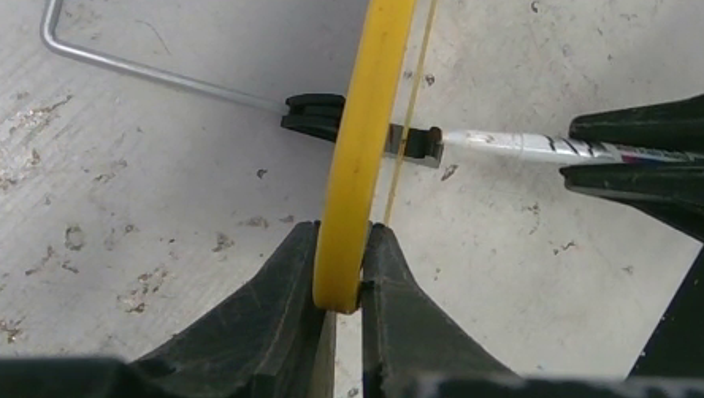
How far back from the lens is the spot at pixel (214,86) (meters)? 0.276 meters
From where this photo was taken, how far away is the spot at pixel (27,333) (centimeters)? 25.0 centimeters
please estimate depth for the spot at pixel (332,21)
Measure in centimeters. 30.0 centimeters
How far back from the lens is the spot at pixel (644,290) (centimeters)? 37.7 centimeters
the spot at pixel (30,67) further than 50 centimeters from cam No
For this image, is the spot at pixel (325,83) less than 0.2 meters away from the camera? No
